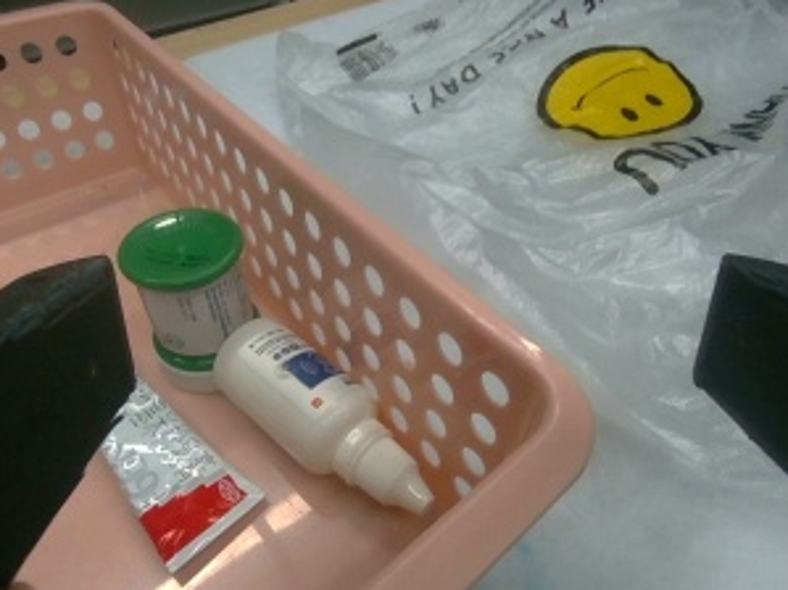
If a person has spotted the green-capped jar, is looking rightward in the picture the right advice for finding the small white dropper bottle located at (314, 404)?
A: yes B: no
A: yes
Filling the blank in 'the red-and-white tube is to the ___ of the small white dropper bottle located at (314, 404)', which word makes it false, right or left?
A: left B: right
B: right
